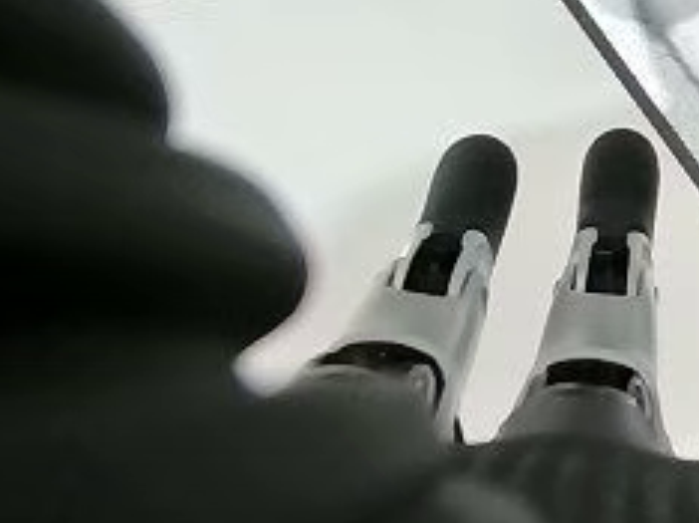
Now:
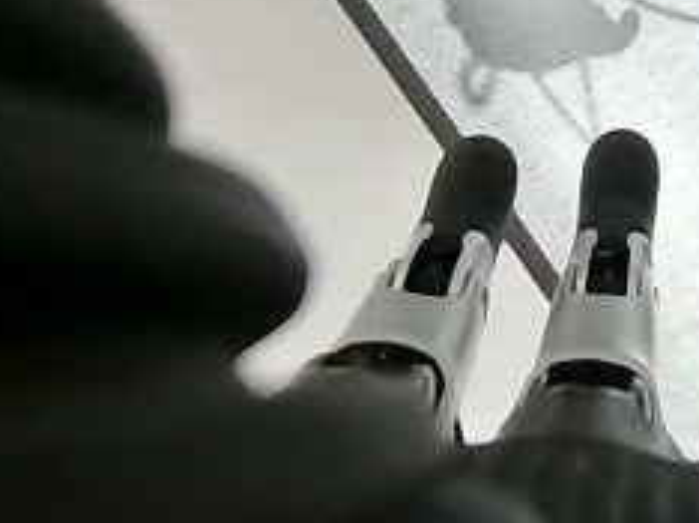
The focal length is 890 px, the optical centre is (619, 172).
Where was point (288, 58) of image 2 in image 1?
[501, 24]
